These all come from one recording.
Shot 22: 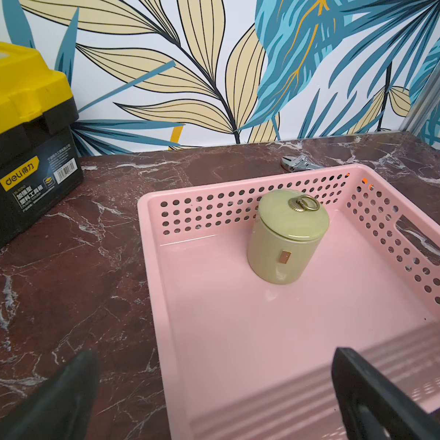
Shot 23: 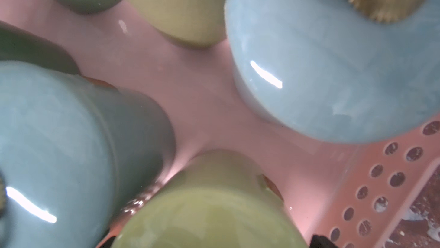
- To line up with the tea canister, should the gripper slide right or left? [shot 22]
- Right
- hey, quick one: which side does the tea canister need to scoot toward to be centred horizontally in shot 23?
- Right
